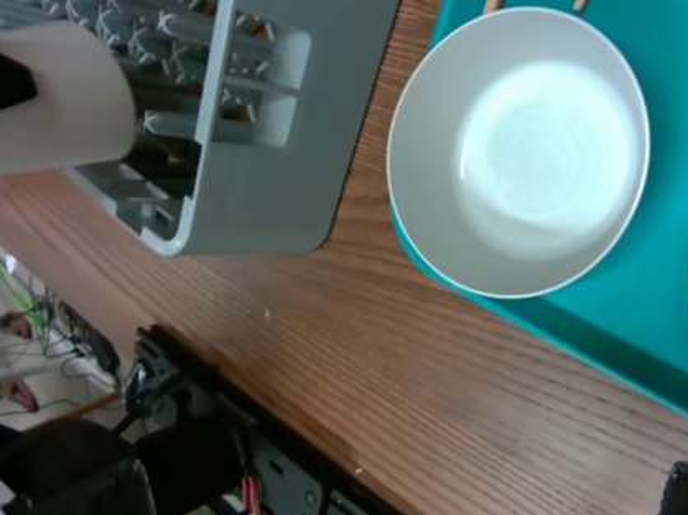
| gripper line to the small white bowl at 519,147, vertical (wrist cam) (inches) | 1 up |
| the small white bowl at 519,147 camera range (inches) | 10 |
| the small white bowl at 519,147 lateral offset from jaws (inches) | 2 right |
